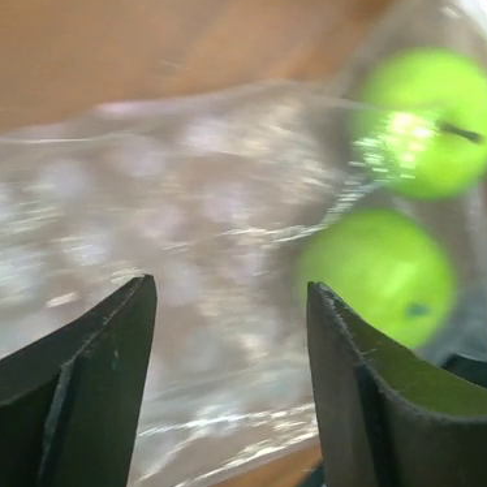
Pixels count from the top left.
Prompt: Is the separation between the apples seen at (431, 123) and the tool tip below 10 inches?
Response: Yes

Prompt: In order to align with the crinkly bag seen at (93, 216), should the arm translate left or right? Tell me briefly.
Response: For the crinkly bag seen at (93, 216), it's left.

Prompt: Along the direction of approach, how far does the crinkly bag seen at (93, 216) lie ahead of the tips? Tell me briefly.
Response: About 4.4 inches, forward only.

